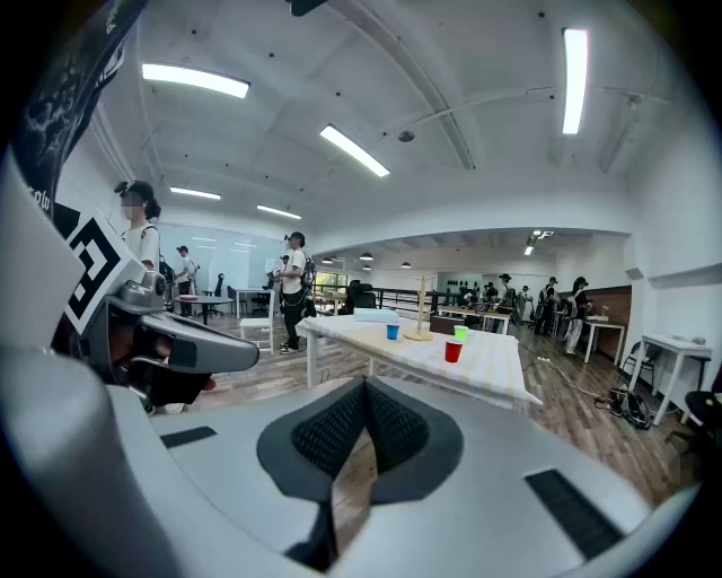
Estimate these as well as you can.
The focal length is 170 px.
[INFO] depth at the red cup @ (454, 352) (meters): 0.61
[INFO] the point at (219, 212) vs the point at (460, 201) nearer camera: point at (460, 201)
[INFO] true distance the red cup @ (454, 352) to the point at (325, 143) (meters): 4.20
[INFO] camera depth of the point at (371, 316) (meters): 1.33
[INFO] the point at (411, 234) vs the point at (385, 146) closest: point at (385, 146)
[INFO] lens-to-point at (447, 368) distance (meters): 0.56
